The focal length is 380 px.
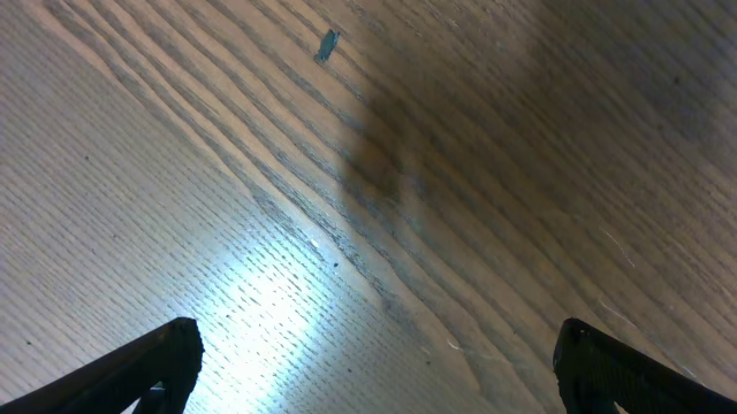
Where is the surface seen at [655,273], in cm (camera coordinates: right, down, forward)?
(13.2, 3.0, 17.1)

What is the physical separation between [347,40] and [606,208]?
138 millimetres

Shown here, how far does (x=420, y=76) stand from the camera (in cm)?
16.4

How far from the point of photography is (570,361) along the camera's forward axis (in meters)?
0.09

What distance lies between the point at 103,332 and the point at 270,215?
108mm

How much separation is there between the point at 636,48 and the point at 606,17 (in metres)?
0.02

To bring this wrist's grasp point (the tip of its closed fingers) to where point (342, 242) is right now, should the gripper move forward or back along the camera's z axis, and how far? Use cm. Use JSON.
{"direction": "forward", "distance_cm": 8.0}

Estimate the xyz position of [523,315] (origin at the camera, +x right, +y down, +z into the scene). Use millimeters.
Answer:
(72, 51, 177)

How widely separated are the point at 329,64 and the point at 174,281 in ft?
0.42

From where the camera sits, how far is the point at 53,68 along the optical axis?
17.1cm

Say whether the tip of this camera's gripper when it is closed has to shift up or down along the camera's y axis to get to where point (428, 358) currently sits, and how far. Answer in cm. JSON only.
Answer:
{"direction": "down", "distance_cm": 4.0}

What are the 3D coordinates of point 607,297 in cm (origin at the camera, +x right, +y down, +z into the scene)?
(11.1, 4.2, 17.4)

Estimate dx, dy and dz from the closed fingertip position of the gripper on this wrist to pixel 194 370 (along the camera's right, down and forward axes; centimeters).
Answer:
(-4.5, 0.9, 0.1)

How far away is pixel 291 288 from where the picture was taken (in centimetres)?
18.0

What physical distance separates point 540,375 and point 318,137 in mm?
156

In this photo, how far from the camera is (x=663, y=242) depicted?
0.554ft

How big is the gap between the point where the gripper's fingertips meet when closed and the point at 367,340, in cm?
9.2

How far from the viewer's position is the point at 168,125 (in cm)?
17.2

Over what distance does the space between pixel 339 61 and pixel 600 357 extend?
0.14m

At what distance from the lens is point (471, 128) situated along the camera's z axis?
0.545 feet

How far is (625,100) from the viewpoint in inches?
6.35

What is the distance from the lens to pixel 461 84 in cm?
16.4

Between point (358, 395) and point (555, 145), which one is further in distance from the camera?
point (358, 395)

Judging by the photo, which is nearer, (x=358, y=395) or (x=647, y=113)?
(x=647, y=113)
